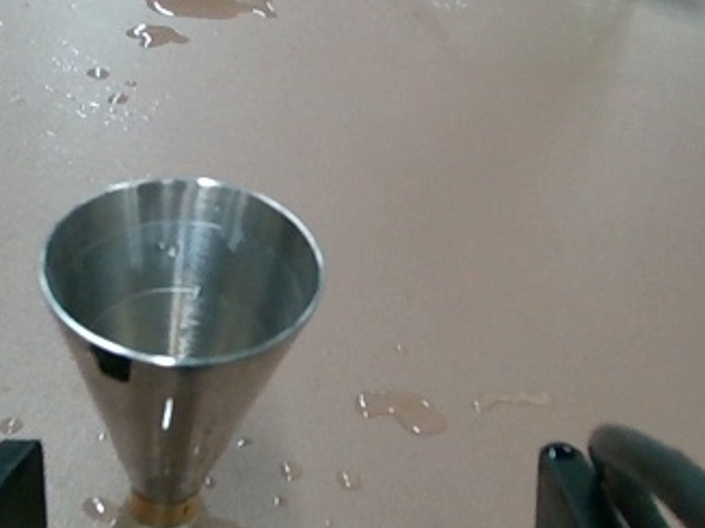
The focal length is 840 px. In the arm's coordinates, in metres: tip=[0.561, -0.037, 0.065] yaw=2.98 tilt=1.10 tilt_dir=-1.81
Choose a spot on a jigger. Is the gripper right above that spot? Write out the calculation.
Jigger: at (180, 368)
Where the gripper would land: (291, 488)
Gap right in the picture ≈ -0.021 m
Gap up in the picture ≈ -0.016 m, ignoring height (the point only appears above the landing spot because of the viewpoint)
Picture right, in the arm's axes = (cos(yaw), sin(yaw)) = (cos(2.98), sin(2.98)) = (-0.987, 0.161)
Picture up, in the arm's axes = (-sin(yaw), cos(yaw)) = (-0.161, -0.987)
Move = gap right × picture right + gap up × picture up = -0.021 × (-0.987, 0.161) + (-0.016) × (-0.161, -0.987) = (0.023, 0.012) m
Target = tip + move = (0.561, -0.037) + (0.023, 0.012) = (0.584, -0.025) m
Length of the move = √(0.023² + 0.012²) = 0.026 m
Lined up (within 0.02 m)? 0.026 ≥ 0.02, so no
